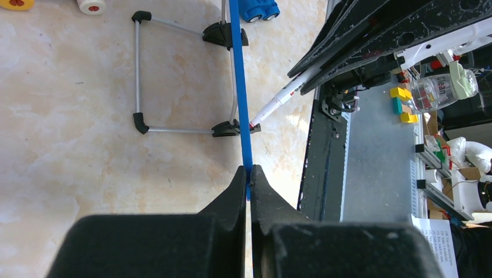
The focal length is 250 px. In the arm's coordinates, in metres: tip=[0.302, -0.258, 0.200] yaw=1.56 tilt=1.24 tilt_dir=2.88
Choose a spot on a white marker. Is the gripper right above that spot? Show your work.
White marker: at (304, 76)
Spot straight below the gripper: (157, 191)
Gap right in the image ≈ 0.047 m
Gap up in the image ≈ 0.077 m
Image right, in the arm's axes = (cos(yaw), sin(yaw)) = (cos(1.56), sin(1.56)) = (0.011, 1.000)
Image up, in the arm's axes = (-sin(yaw), cos(yaw)) = (-1.000, 0.011)
Move = gap right · image right + gap up · image up = 0.047 · (0.011, 1.000) + 0.077 · (-1.000, 0.011) = (-0.076, 0.048) m
Goal = tip + move = (0.302, -0.258) + (-0.076, 0.048) = (0.226, -0.210) m
Length of the move = √((-0.076)² + 0.048²) = 0.090 m
Lined up (within 0.02 m)? 0.090 ≥ 0.02, so no
